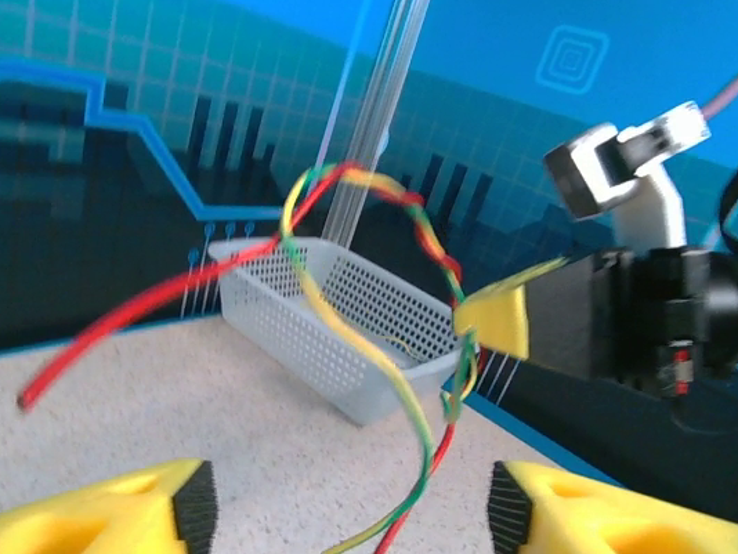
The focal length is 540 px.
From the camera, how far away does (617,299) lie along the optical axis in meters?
0.260

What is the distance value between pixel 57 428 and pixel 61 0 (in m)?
0.387

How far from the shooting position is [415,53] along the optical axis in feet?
2.731

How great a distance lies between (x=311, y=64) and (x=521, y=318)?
1.948 ft

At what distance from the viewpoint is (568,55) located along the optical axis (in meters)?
0.713

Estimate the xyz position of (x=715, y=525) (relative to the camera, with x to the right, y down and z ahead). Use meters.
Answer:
(0.044, 0.032, 0.069)

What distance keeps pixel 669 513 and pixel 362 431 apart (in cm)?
57.6

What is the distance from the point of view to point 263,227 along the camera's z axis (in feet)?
2.644

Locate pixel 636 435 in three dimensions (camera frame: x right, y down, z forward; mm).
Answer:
(347, 207, 705)

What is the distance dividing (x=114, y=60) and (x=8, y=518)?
56.7cm

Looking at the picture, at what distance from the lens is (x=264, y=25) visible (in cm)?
65.2

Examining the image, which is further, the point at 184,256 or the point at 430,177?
the point at 430,177

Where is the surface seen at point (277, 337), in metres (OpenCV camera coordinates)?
(-0.117, 0.077, 0.679)

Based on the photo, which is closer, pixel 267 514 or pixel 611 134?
pixel 611 134

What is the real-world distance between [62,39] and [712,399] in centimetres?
80.4

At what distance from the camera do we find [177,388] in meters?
0.586

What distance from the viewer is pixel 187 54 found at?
1.939 feet

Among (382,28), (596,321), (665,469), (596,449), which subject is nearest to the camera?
(596,321)

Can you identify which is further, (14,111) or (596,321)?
(14,111)

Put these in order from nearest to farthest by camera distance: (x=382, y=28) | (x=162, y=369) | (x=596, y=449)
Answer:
1. (x=162, y=369)
2. (x=596, y=449)
3. (x=382, y=28)

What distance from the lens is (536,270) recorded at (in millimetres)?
274

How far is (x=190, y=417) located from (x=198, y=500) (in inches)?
19.64

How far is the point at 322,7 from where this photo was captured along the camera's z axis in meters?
0.711
